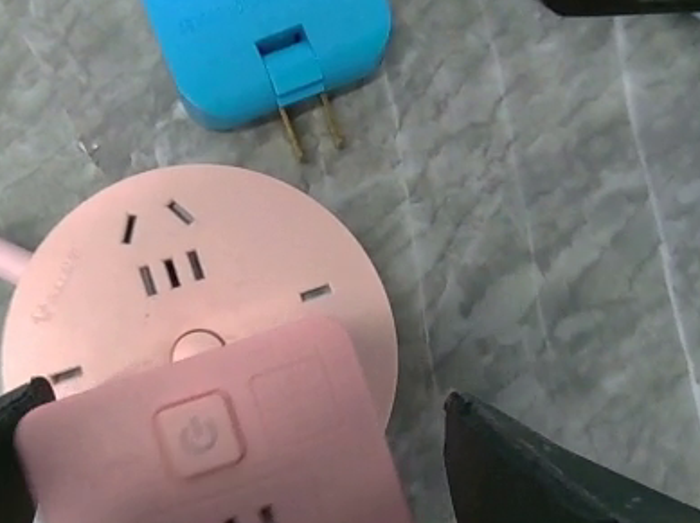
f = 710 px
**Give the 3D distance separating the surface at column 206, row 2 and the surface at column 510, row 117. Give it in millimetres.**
97 millimetres

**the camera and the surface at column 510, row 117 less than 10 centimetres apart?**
Nope

